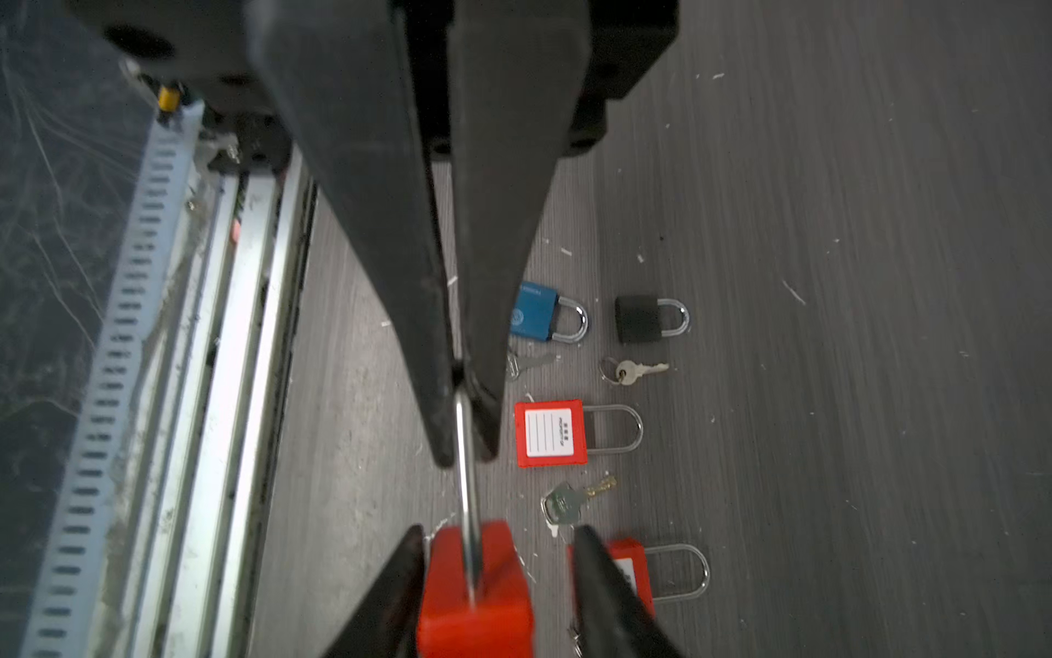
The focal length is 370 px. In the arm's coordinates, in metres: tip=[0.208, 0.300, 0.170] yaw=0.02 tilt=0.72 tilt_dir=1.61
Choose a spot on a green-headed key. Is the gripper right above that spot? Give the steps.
Green-headed key: pixel (569, 501)
Spot straight below the gripper: (500, 542)
Offset right in the picture ≈ 0.045 m
Offset up in the picture ≈ -0.017 m (measured parallel to the ground, though from here the point appears above the landing spot)
Picture right, in the arm's axes = (cos(yaw), sin(yaw)) = (cos(0.02), sin(0.02)) = (1.000, 0.020)
Picture up, in the arm's axes = (-sin(yaw), cos(yaw)) = (-0.020, 1.000)
Move = offset right × picture right + offset up × picture up = 0.045 × (1.000, 0.020) + (-0.017) × (-0.020, 1.000) = (0.045, -0.016) m
Goal = tip + move = (0.208, 0.300) + (0.045, -0.016) = (0.253, 0.284) m
Length of the move = √(0.045² + (-0.016)²) = 0.048 m
Lined up (within 0.02 m)? 0.048 ≥ 0.02, so no
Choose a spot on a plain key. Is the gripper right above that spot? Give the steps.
Plain key: pixel (530, 364)
Spot straight below the gripper: (500, 542)
Offset right in the picture ≈ 0.019 m
Offset up in the picture ≈ 0.071 m
Picture right, in the arm's axes = (cos(yaw), sin(yaw)) = (cos(0.02), sin(0.02)) = (1.000, 0.020)
Picture up, in the arm's axes = (-sin(yaw), cos(yaw)) = (-0.020, 1.000)
Move = offset right × picture right + offset up × picture up = 0.019 × (1.000, 0.020) + 0.071 × (-0.020, 1.000) = (0.018, 0.071) m
Goal = tip + move = (0.208, 0.300) + (0.018, 0.071) = (0.226, 0.371) m
Length of the move = √(0.018² + 0.071²) = 0.073 m
Lined up (within 0.02 m)? 0.073 ≥ 0.02, so no
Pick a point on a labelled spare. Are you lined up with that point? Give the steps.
Labelled spare: pixel (549, 434)
Spot straight below the gripper: (500, 542)
Offset right in the picture ≈ 0.029 m
Offset up in the picture ≈ 0.024 m
Picture right, in the arm's axes = (cos(yaw), sin(yaw)) = (cos(0.02), sin(0.02)) = (1.000, 0.020)
Picture up, in the arm's axes = (-sin(yaw), cos(yaw)) = (-0.020, 1.000)
Move = offset right × picture right + offset up × picture up = 0.029 × (1.000, 0.020) + 0.024 × (-0.020, 1.000) = (0.029, 0.025) m
Goal = tip + move = (0.208, 0.300) + (0.029, 0.025) = (0.237, 0.325) m
Length of the move = √(0.029² + 0.025²) = 0.038 m
Lined up (within 0.02 m)? 0.038 ≥ 0.02, so no
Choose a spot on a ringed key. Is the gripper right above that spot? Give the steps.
Ringed key: pixel (631, 369)
Spot straight below the gripper: (500, 542)
Offset right in the picture ≈ 0.092 m
Offset up in the picture ≈ 0.066 m
Picture right, in the arm's axes = (cos(yaw), sin(yaw)) = (cos(0.02), sin(0.02)) = (1.000, 0.020)
Picture up, in the arm's axes = (-sin(yaw), cos(yaw)) = (-0.020, 1.000)
Move = offset right × picture right + offset up × picture up = 0.092 × (1.000, 0.020) + 0.066 × (-0.020, 1.000) = (0.091, 0.068) m
Goal = tip + move = (0.208, 0.300) + (0.091, 0.068) = (0.299, 0.368) m
Length of the move = √(0.091² + 0.068²) = 0.114 m
Lined up (within 0.02 m)? 0.114 ≥ 0.02, so no
